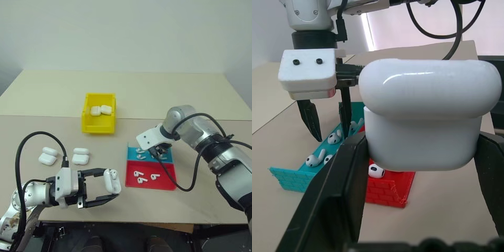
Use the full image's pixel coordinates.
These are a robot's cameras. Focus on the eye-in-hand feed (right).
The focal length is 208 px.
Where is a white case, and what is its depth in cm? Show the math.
Location: (429, 117)
Opposite edges: (364, 114), (482, 116)
Apparent size = √((482 - 364)² + (116 - 114)²) = 118 px
True size ≈ 4.5 cm
Distance from the camera = focal length · true size / apparent size = 208 · 4.5 / 118 = 7.9 cm
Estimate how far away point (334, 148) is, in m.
0.267
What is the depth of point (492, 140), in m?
0.081
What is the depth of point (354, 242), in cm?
7.1
